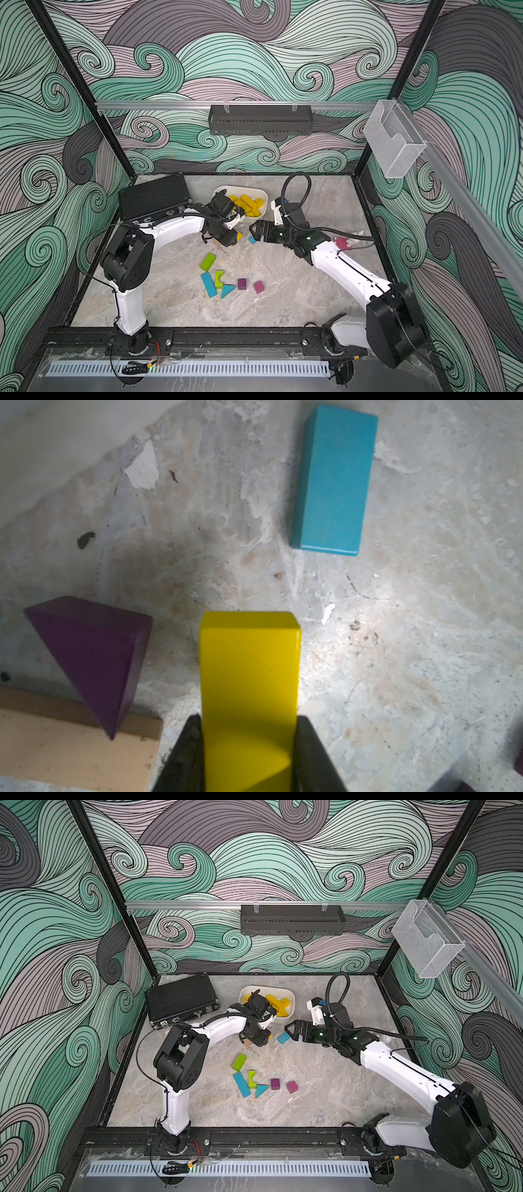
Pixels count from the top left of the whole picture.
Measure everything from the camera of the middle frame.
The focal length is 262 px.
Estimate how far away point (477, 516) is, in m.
0.14
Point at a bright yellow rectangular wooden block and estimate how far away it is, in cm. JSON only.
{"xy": [250, 661], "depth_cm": 7.4}
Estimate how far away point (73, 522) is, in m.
0.12
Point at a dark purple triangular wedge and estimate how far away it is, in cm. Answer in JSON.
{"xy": [95, 654], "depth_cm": 9.8}
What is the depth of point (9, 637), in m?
0.12
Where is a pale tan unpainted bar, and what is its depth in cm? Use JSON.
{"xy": [38, 742], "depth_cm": 11.5}
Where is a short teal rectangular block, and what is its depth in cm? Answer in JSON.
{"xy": [334, 481], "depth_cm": 11.7}
